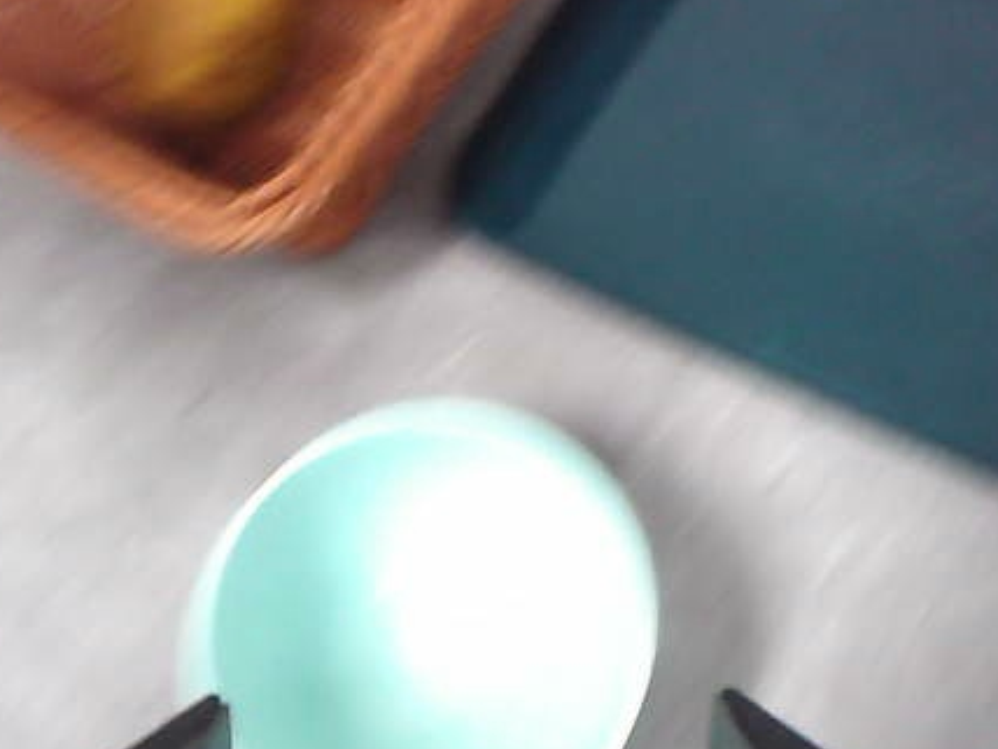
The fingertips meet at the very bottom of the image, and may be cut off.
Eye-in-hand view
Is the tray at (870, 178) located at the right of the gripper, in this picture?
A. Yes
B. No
A
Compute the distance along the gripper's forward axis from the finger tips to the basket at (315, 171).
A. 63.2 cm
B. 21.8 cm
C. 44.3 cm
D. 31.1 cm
B
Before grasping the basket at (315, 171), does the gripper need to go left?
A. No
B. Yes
B
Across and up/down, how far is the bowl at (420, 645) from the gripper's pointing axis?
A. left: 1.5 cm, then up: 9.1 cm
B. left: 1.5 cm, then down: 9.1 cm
B
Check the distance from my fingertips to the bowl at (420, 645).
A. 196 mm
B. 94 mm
A
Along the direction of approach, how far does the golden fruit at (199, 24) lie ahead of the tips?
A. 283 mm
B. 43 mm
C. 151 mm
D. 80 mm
A
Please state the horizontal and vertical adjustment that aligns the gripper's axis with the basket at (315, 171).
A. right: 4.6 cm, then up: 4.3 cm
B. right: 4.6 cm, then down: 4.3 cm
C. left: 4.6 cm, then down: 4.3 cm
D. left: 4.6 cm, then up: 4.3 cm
D
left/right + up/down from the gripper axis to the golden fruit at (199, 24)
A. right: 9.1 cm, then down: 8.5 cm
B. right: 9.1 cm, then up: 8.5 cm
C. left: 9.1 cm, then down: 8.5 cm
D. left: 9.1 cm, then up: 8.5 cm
D
